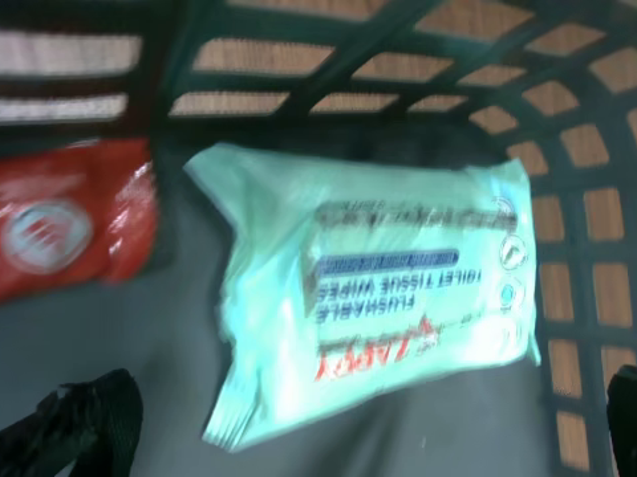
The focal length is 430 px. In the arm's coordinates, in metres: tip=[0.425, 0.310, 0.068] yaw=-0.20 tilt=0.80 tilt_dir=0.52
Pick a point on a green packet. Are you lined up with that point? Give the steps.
Green packet: pixel (378, 284)
Where the gripper would land if lowered straight down: (309, 362)
Gap right in the image ~ 0.021 m
Gap up in the image ~ 0.022 m
Image right, in the arm's axes = (cos(yaw), sin(yaw)) = (cos(-0.20), sin(-0.20)) = (0.980, -0.199)
Image up, in the arm's axes = (-sin(yaw), cos(yaw)) = (0.199, 0.980)
Move = gap right * image right + gap up * image up = 0.021 * (0.980, -0.199) + 0.022 * (0.199, 0.980) = (0.025, 0.017) m
Goal = tip + move = (0.425, 0.310) + (0.025, 0.017) = (0.450, 0.327) m
Length of the move = sqrt(0.025**2 + 0.017**2) = 0.030 m
Lined up (within 0.02 m)? 0.030 >= 0.02, so no
